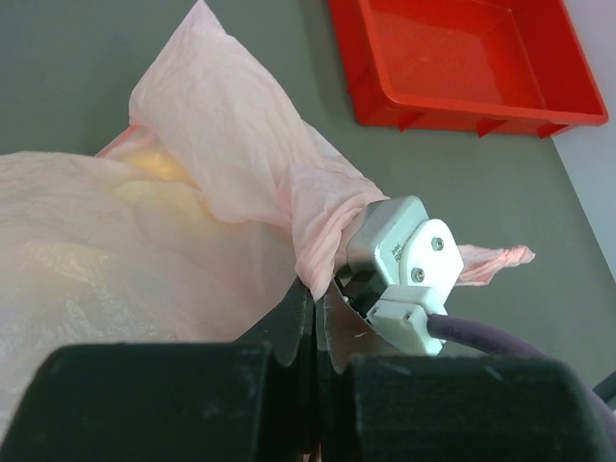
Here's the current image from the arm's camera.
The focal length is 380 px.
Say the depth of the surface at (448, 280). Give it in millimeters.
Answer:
Maybe 147 millimeters.
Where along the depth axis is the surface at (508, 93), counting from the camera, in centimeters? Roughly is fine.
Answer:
About 61 centimeters from the camera.
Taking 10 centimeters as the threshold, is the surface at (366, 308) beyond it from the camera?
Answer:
yes
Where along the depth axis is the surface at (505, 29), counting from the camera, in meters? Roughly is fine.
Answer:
Its depth is about 0.66 meters.
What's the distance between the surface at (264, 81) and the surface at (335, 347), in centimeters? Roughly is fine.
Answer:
Just about 18 centimeters.
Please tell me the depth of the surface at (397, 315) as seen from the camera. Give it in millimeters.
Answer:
It's 126 millimeters away.
